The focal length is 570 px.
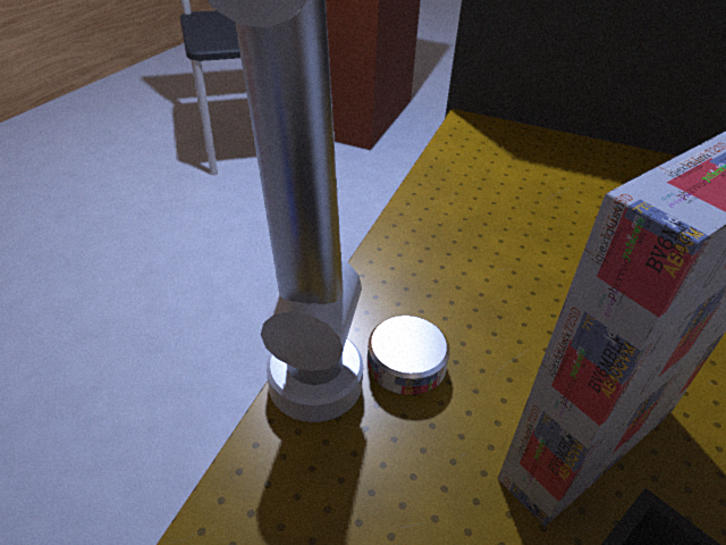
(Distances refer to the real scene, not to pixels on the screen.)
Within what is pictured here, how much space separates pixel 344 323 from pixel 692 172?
10.94 inches

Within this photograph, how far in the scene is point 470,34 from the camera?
3.252 feet

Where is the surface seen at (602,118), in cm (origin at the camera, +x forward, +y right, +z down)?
(99.1, 41.7, -26.7)

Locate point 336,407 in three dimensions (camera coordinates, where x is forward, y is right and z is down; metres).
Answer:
(0.544, -0.025, 0.128)

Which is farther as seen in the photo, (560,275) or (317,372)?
(560,275)

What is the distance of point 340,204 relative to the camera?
202.7 cm

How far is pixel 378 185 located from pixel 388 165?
0.155 m

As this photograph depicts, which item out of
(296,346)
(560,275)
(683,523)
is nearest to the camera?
(683,523)

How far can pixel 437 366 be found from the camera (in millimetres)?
569

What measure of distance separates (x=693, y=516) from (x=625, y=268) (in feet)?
1.020

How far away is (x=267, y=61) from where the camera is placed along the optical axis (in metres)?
0.344

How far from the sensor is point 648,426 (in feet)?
1.744

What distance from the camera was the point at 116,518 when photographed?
1.163m

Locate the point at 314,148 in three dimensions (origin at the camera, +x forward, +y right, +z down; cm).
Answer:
(38.6, -3.3, -8.4)

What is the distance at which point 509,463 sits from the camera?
0.492 meters

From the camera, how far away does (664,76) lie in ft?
3.003

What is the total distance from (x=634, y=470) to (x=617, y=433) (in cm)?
11.3

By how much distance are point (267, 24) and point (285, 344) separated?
0.268 meters

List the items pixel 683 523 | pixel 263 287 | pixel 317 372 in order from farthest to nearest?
1. pixel 263 287
2. pixel 317 372
3. pixel 683 523

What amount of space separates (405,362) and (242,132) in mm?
2027

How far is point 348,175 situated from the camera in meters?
2.176

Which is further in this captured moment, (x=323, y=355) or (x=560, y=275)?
(x=560, y=275)
